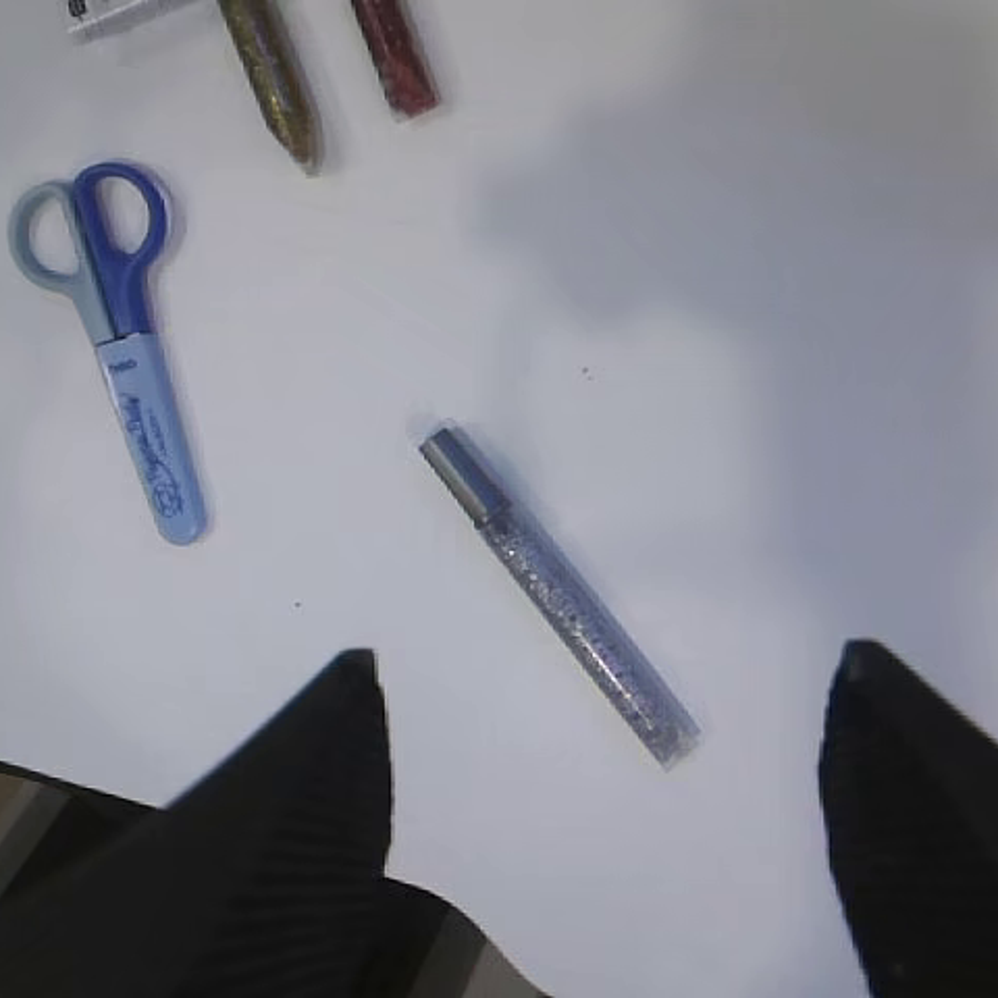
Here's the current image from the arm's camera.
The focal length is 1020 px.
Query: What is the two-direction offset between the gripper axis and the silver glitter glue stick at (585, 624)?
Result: 0.2 centimetres left, 10.6 centimetres down.
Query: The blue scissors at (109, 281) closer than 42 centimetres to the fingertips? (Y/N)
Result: Y.
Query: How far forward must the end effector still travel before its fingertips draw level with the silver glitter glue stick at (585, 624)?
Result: 17.1 centimetres.
